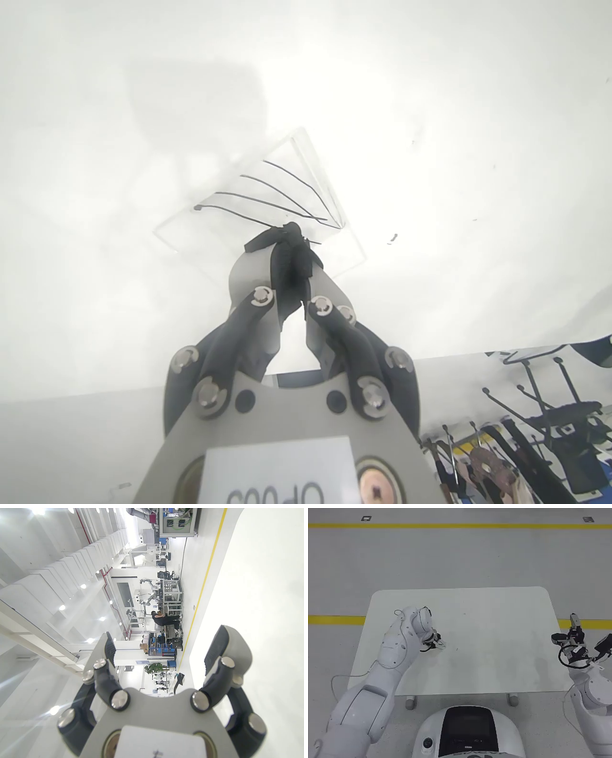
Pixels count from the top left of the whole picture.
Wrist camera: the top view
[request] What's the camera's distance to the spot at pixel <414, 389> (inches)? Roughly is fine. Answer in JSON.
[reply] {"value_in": 3}
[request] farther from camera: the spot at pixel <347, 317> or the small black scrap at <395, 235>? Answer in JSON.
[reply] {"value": "small black scrap at <395, 235>"}
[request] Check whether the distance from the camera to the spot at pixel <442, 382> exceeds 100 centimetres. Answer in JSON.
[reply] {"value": true}
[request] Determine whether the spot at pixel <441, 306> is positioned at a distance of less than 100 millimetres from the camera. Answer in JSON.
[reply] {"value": false}
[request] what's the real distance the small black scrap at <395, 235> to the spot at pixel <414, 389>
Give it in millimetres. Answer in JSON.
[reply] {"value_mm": 147}
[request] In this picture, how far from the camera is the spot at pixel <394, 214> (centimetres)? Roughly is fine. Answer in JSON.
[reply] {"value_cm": 18}
